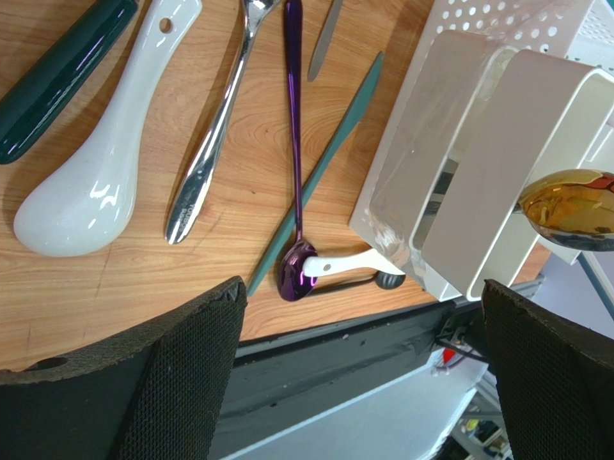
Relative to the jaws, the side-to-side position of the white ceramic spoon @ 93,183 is 5 inches to the left.
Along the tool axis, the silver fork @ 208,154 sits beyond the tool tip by 4 inches.
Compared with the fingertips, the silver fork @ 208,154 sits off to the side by 3 inches to the left.
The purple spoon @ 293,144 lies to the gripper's left.
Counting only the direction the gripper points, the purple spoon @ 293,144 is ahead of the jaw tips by 5 inches.
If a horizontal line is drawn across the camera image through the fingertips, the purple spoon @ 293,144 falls above it.
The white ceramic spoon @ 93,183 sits 7 inches from the camera.
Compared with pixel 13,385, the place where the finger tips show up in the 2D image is higher.
